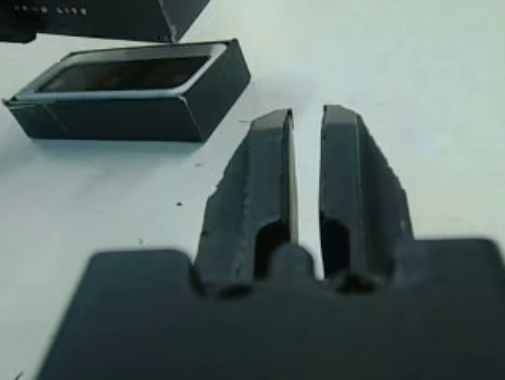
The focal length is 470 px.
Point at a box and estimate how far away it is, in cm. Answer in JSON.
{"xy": [132, 93], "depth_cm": 19.2}
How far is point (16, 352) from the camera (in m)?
0.13
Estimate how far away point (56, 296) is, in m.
0.14
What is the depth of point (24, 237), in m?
0.17
